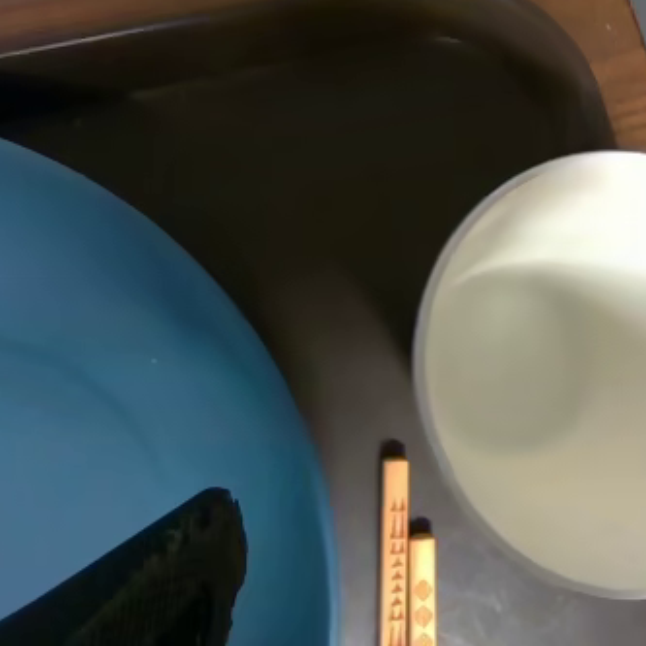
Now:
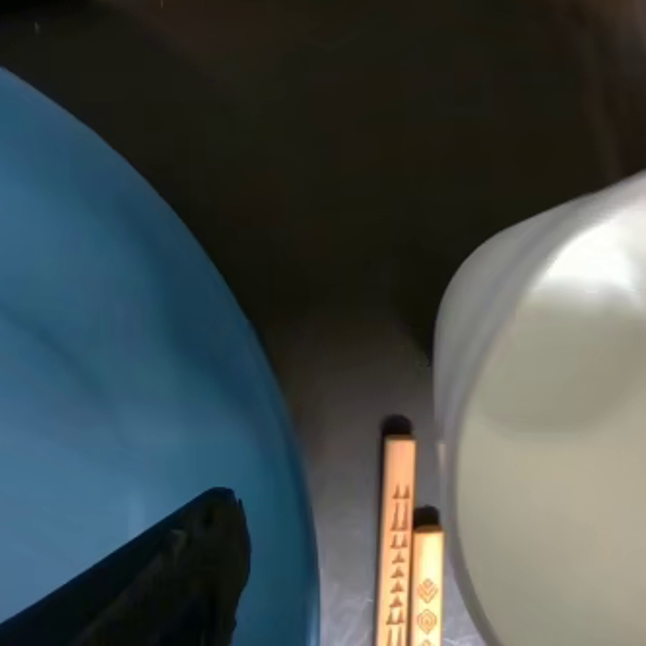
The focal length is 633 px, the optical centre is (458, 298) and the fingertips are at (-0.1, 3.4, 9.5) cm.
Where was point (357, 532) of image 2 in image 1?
[362, 543]
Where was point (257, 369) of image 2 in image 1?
[277, 389]
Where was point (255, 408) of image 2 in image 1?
[275, 421]
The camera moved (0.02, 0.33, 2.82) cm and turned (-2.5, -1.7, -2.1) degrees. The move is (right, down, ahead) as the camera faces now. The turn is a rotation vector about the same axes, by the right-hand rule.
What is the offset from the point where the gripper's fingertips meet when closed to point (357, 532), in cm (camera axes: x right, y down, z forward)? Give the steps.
Same point in image 1: (362, 543)
Lens distortion: small
Without the rotation = (362, 543) rotated by (2.5, 1.7, 2.1) degrees = (374, 508)
Shift in y = 508 − 532 = -24 px
Pixels from centre = 508 − 298 = 210 px
Depth = (focal length × move down − pixels from centre × move ahead) ÷ shift = (633 × 0.33 − 210 × 2.82) ÷ (-24) = (208.89 − 592.2) ÷ (-24) = -383.31 ÷ (-24) = 16.0 cm
Right of the camera = (x − centre x) × depth ÷ focal length = (357 − 458) × 16.0 ÷ 633 = -2.6 cm
Down from the camera = (y − centre y) × depth ÷ focal length = (532 − 298) × 16.0 ÷ 633 = 5.9 cm
Offset = (right, down, depth) − fingertips = (-2.6, 5.9, 16.0) − (-0.1, 3.4, 9.5) = (-2.5, 2.5, 6.5) cm
If I closed now, would that point be between the fingertips? no
